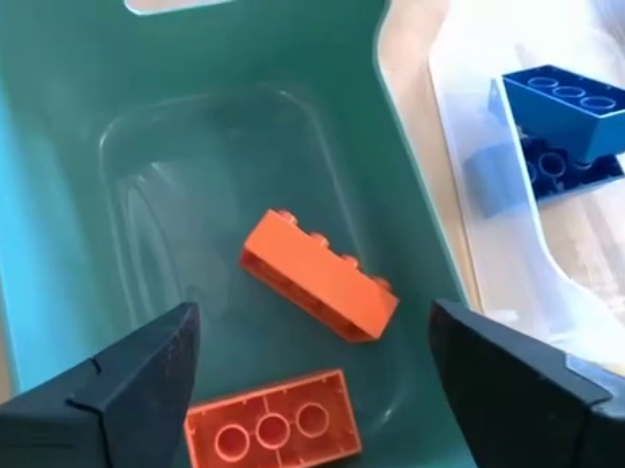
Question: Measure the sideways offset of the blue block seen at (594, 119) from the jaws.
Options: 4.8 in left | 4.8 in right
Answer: 4.8 in right

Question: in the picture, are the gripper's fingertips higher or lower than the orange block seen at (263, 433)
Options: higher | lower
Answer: higher

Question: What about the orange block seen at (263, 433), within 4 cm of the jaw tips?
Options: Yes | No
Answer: No

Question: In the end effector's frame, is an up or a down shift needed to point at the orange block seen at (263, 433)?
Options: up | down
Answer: down

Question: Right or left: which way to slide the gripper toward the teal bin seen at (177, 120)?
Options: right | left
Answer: left

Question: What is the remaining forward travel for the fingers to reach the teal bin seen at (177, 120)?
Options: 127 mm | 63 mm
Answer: 127 mm

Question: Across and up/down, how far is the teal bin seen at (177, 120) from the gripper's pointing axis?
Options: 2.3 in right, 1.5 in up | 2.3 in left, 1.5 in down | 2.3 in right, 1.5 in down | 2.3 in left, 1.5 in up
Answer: 2.3 in left, 1.5 in up

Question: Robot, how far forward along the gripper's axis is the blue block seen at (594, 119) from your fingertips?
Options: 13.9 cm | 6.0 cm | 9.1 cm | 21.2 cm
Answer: 9.1 cm

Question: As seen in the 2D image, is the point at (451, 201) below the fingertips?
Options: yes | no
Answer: no

